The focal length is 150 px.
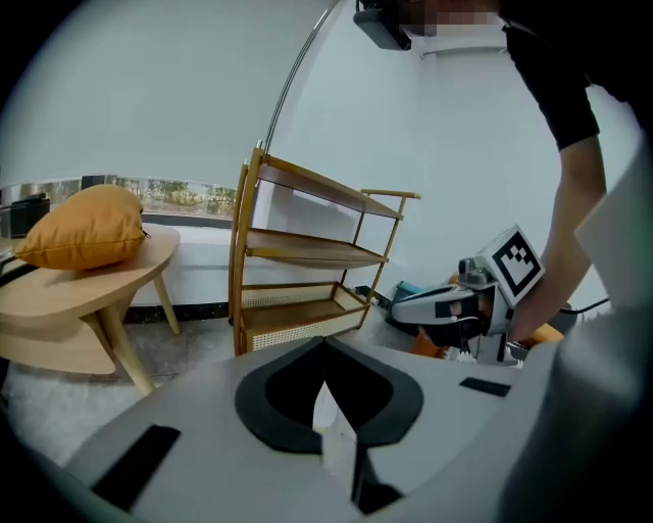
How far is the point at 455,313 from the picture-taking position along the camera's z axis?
13.5 centimetres

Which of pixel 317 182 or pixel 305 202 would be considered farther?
pixel 305 202

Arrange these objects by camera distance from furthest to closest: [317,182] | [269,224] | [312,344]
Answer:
[269,224] → [317,182] → [312,344]

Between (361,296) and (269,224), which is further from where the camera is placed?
(361,296)

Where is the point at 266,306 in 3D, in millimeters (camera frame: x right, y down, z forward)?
(-300, 238, 773)

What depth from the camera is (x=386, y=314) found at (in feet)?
3.76

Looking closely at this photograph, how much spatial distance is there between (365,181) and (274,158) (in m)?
0.75

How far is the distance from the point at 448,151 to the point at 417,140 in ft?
0.98

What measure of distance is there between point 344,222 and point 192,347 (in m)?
0.97

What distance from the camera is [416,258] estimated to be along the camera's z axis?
1.08 m

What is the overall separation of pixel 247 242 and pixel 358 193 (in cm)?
36.7

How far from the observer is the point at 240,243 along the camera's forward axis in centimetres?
35.0

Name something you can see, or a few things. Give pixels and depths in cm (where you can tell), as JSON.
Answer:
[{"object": "low wooden table", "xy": [87, 280]}, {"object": "wooden shelf rack", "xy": [306, 255], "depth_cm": 43.9}]

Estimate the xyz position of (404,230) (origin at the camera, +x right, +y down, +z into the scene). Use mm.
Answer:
(653, -257, 1149)

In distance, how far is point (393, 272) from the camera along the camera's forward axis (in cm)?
120.1

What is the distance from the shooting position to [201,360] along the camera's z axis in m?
0.43

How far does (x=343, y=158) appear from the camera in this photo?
2.440 ft

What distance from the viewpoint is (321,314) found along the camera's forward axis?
860 mm
